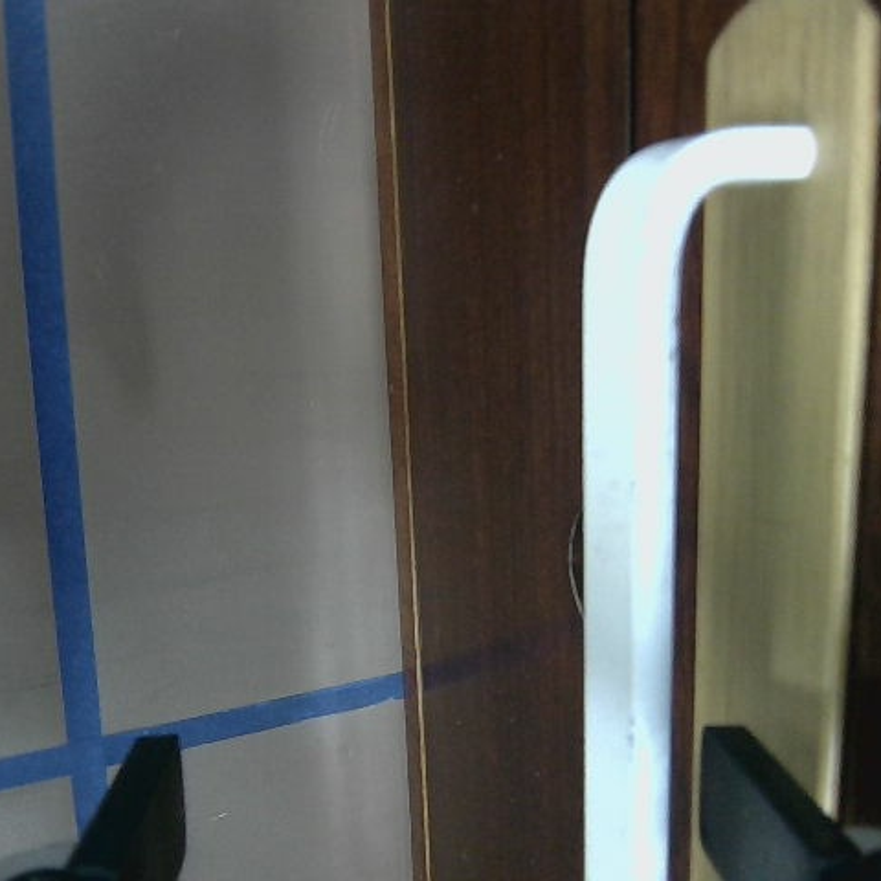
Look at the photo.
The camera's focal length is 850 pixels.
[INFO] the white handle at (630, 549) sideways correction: 27 mm right
